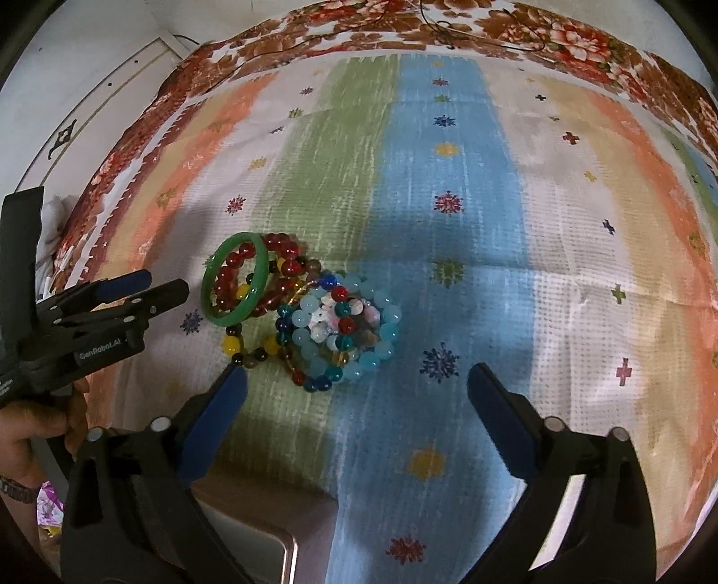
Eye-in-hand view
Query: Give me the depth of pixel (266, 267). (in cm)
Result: 18.0 cm
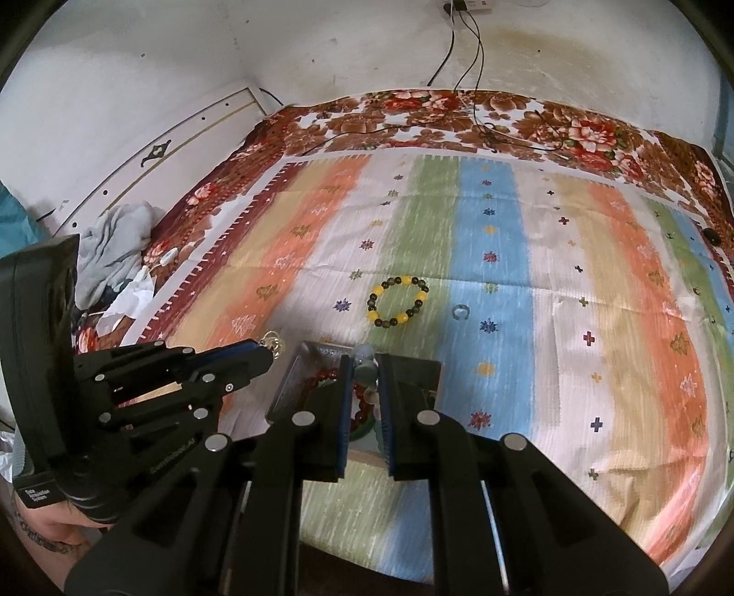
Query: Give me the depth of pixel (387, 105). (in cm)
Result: 85.5 cm
